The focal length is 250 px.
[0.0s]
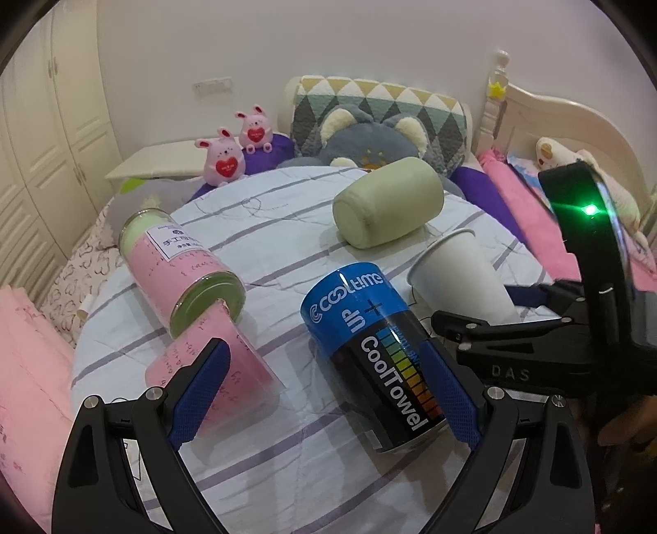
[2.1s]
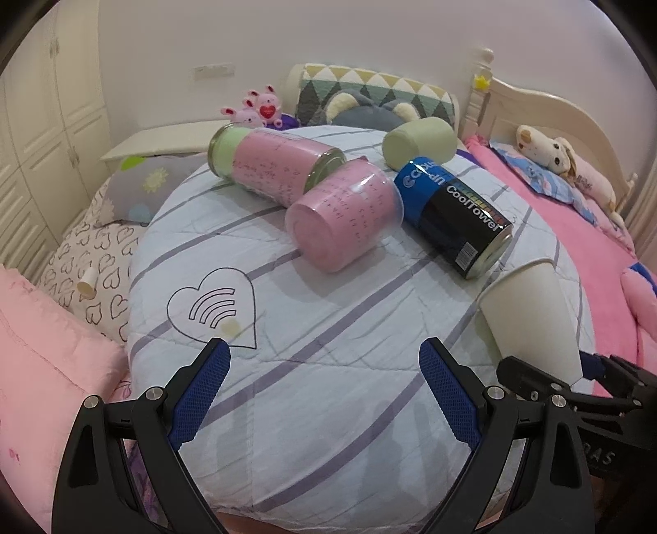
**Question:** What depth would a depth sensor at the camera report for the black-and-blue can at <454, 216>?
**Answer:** Somewhere near 17.9 centimeters.

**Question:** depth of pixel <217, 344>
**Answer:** I'd estimate 10.2 centimeters.

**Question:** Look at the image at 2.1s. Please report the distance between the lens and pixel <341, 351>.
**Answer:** Maybe 14.6 centimeters.

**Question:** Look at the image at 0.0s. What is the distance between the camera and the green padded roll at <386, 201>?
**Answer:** 21.8 centimeters.

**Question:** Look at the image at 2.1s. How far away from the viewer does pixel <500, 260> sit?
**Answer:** Roughly 21.5 centimeters from the viewpoint.

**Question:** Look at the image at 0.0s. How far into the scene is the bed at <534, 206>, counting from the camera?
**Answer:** About 62.9 centimeters from the camera.

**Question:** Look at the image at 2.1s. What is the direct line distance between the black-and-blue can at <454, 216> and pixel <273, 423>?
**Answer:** Roughly 19.1 centimeters.

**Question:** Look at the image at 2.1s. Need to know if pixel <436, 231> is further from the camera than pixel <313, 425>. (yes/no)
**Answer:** yes

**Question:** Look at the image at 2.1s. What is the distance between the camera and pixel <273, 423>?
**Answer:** Maybe 11.4 centimeters.

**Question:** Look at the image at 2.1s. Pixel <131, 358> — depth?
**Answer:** The camera is 13.1 centimeters from pixel <131, 358>.

